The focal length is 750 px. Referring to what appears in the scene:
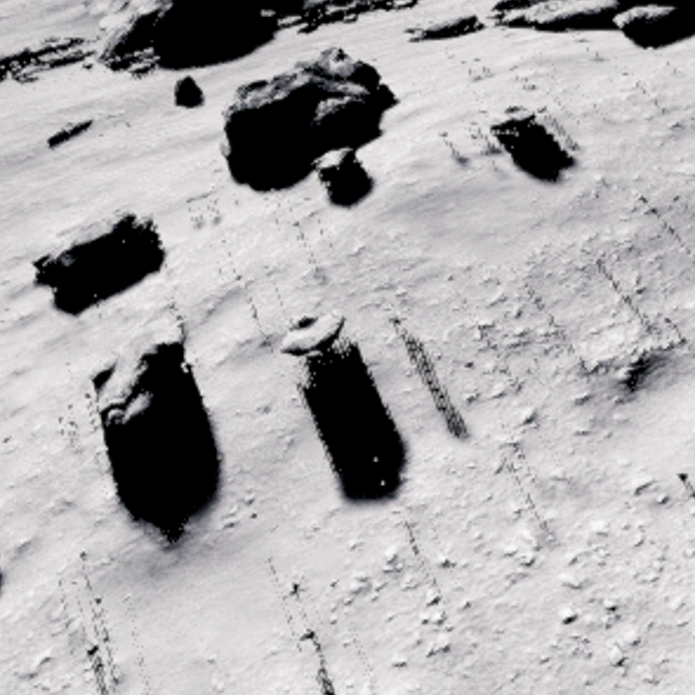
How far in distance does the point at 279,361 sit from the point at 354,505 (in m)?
1.69

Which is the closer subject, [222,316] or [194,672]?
[194,672]

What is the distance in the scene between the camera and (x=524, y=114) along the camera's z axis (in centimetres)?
768

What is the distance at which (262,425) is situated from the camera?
6.02m

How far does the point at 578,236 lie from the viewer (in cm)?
648

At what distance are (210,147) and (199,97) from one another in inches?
154

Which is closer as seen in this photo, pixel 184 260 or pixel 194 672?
pixel 194 672

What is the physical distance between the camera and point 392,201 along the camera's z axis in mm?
7652

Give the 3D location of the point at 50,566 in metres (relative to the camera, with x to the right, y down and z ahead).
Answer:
(-2.13, 1.53, 5.76)

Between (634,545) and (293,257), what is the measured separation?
4519 mm

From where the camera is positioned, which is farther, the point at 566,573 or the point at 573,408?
the point at 573,408

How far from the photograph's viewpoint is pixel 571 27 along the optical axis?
39.0 feet

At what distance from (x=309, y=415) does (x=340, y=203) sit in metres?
2.98

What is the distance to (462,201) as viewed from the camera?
288 inches

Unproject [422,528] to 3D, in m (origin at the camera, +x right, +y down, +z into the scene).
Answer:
(0.47, 1.08, 4.80)

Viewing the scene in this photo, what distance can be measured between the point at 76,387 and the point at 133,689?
3627 millimetres

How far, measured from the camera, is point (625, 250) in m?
6.20

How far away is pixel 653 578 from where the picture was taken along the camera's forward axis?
394 cm

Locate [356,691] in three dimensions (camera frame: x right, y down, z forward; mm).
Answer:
(56, 1723, 4110)

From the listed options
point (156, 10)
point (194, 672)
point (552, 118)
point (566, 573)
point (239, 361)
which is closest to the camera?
point (566, 573)

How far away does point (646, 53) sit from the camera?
9.56m

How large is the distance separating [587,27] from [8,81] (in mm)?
21957

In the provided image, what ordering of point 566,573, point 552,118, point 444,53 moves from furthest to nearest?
point 444,53 → point 552,118 → point 566,573
